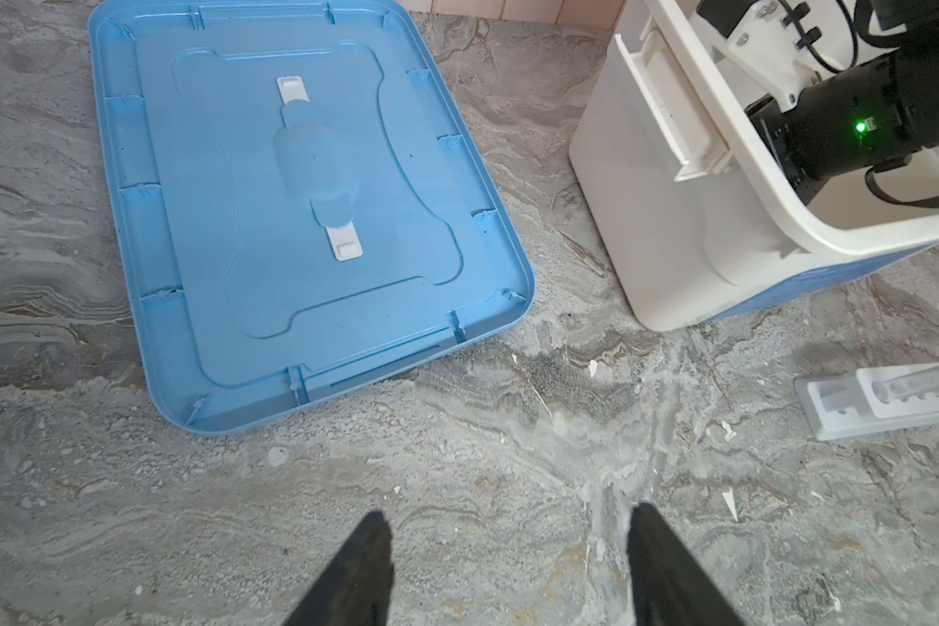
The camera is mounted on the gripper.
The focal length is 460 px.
(1) If this photo were rotated 90 degrees clockwise, would the blue lid at (324, 255) end up nearer the top or bottom?
Solution: top
(2) If an object at the centre and the blue lid at (324, 255) were listed from left to right, would the blue lid at (324, 255) be listed after or before the centre object?
Solution: before
